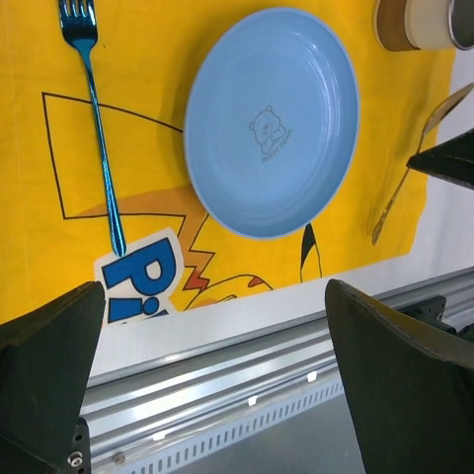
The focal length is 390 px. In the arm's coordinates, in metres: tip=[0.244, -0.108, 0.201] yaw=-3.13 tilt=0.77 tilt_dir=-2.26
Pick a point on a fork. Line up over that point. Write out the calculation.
Fork: pixel (79, 29)
Spot straight below the gripper: (88, 202)
Error right in the picture ≈ 0.004 m
Error up in the picture ≈ 0.120 m
Picture right, in the arm's axes = (cos(yaw), sin(yaw)) = (cos(-3.13), sin(-3.13)) = (-1.000, -0.012)
Picture up, in the arm's axes = (-sin(yaw), cos(yaw)) = (0.012, -1.000)
Move = error right × picture right + error up × picture up = 0.004 × (-1.000, -0.012) + 0.120 × (0.012, -1.000) = (-0.003, -0.120) m
Target = tip + move = (0.244, -0.108) + (-0.003, -0.120) = (0.241, -0.228) m
Length of the move = √((-0.003)² + (-0.120)²) = 0.120 m
Already lined up (within 0.02 m)? 0.120 ≥ 0.02, so no
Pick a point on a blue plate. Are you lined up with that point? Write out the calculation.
Blue plate: pixel (272, 125)
Spot straight below the gripper: (88, 202)
Error right in the picture ≈ 0.176 m
Error up in the picture ≈ 0.053 m
Picture right, in the arm's axes = (cos(yaw), sin(yaw)) = (cos(-3.13), sin(-3.13)) = (-1.000, -0.012)
Picture up, in the arm's axes = (-sin(yaw), cos(yaw)) = (0.012, -1.000)
Move = error right × picture right + error up × picture up = 0.176 × (-1.000, -0.012) + 0.053 × (0.012, -1.000) = (-0.175, -0.055) m
Target = tip + move = (0.244, -0.108) + (-0.175, -0.055) = (0.069, -0.163) m
Length of the move = √((-0.175)² + (-0.055)²) = 0.183 m
Lined up (within 0.02 m)? 0.183 ≥ 0.02, so no
